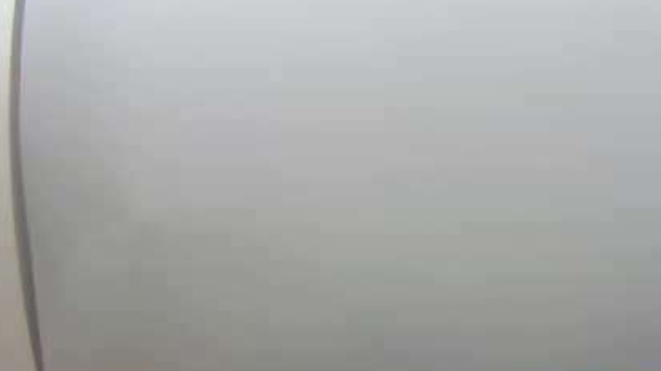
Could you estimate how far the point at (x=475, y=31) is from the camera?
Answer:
25 inches.
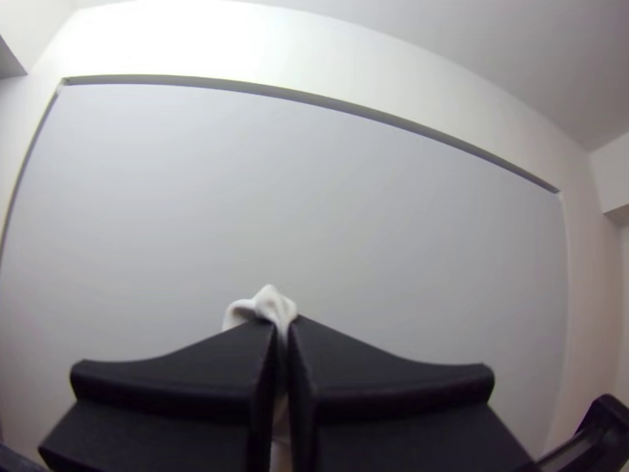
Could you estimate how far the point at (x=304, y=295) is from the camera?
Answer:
25 inches.
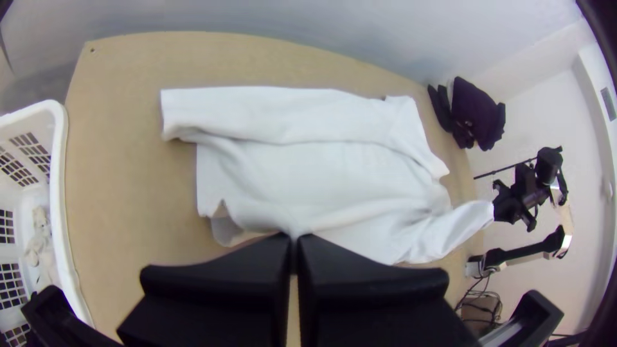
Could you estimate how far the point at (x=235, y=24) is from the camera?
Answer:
17 inches.
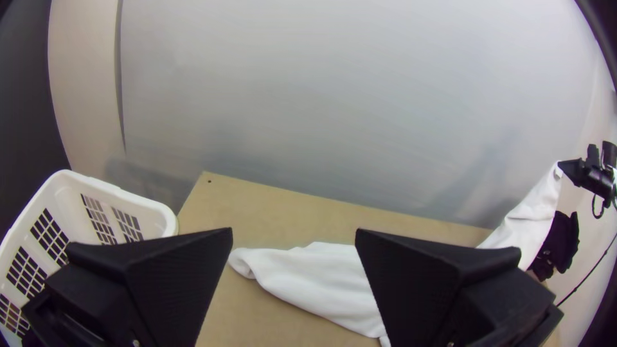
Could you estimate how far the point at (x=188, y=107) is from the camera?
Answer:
19 inches.
